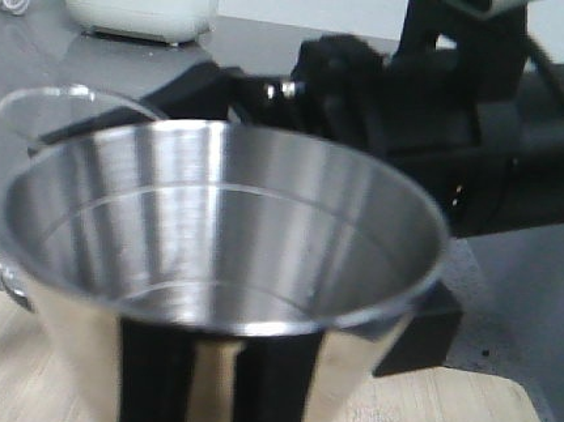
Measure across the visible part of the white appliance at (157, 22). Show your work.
Physical size ~ 17.8 cm
Endpoints: (77, 22), (208, 22)
Apparent size = 208 - 77 = 131 px
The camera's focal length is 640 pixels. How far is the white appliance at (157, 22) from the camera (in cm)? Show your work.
Depth = focal length * physical size / apparent size = 640 * 17.8 / 131 = 87.0 cm
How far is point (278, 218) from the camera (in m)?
0.110
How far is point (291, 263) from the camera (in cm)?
11.1
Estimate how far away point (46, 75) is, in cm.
68.9
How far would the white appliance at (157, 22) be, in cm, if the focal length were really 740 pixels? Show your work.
Depth = focal length * physical size / apparent size = 740 * 17.8 / 131 = 100.5 cm
